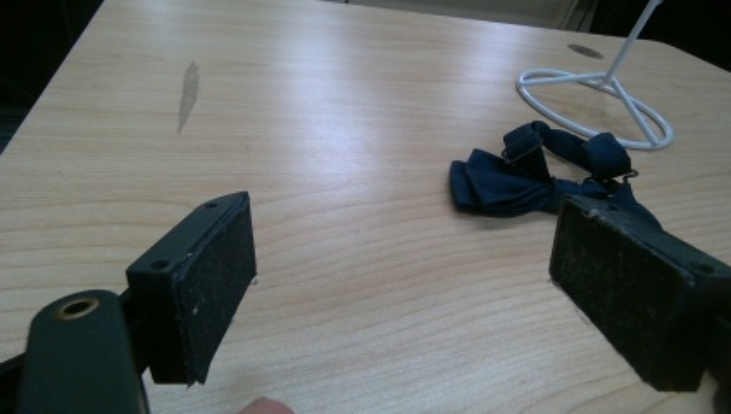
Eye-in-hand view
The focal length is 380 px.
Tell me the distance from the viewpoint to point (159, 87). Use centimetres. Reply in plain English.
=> Point (159, 87) sits about 22.9 cm away.
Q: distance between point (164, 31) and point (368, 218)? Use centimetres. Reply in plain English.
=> Roughly 24.1 cm.
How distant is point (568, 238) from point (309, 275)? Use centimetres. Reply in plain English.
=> ~9.2 cm
